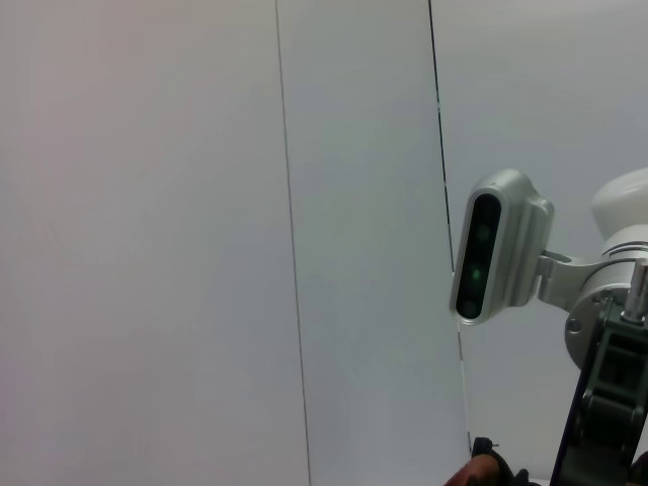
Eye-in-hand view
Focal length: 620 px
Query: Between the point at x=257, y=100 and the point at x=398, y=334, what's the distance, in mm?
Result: ~361mm
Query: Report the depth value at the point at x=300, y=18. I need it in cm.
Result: ~69.3cm
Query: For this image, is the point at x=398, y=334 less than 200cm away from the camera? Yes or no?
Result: Yes
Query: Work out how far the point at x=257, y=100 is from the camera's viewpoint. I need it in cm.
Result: ~62.4cm
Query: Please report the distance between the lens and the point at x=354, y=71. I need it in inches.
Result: ~30.6in
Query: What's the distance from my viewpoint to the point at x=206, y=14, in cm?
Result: ~57.7cm
